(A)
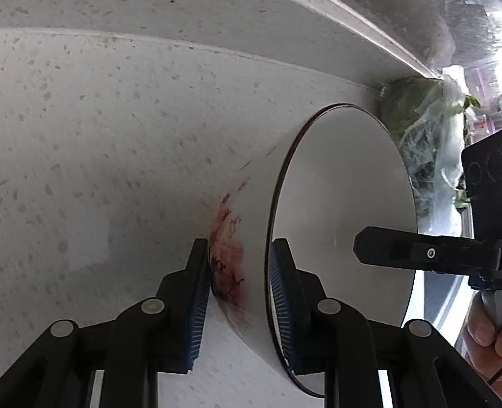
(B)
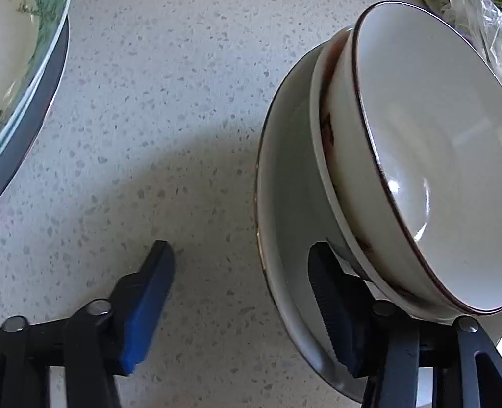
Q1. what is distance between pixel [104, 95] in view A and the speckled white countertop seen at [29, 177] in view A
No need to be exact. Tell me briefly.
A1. About 0.05 m.

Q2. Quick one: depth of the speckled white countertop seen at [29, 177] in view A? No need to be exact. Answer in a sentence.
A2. It's roughly 0.09 m from the lens.

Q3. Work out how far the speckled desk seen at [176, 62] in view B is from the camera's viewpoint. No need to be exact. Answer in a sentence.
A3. I'd estimate 0.14 m.

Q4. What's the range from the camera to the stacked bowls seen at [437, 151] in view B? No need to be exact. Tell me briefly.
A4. Around 0.13 m.

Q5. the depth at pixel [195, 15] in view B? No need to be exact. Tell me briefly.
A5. Maybe 0.14 m.

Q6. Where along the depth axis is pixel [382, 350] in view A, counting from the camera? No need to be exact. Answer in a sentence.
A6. Its depth is about 0.07 m.

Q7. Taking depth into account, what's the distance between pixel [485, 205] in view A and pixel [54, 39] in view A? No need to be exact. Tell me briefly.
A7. Approximately 0.27 m.

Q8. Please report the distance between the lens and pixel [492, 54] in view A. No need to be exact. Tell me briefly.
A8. Roughly 0.23 m.

